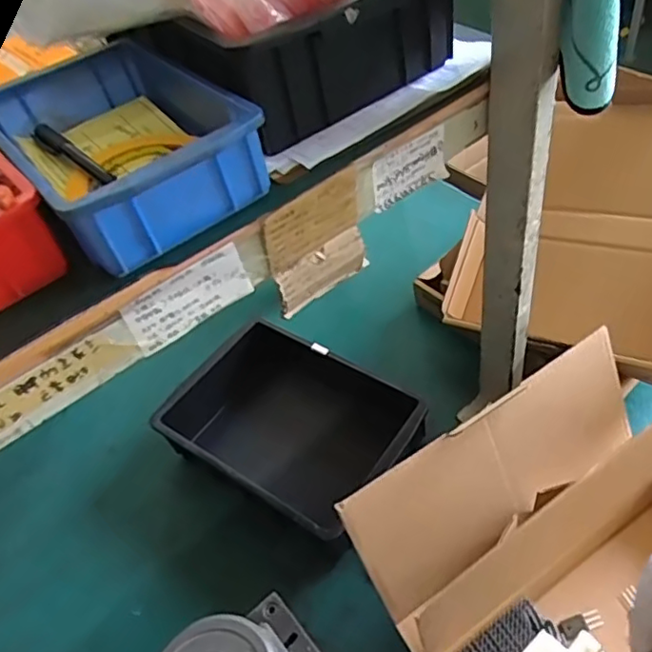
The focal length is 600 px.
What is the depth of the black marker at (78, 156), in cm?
41.0
